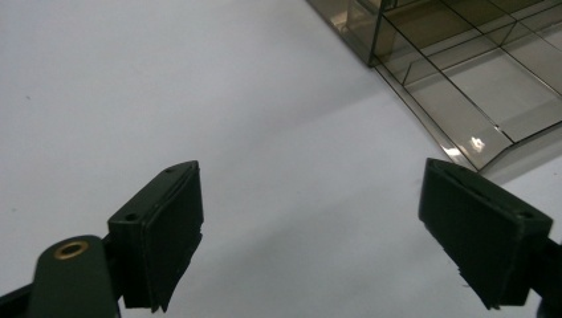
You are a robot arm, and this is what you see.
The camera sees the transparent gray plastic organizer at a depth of 172 millimeters.
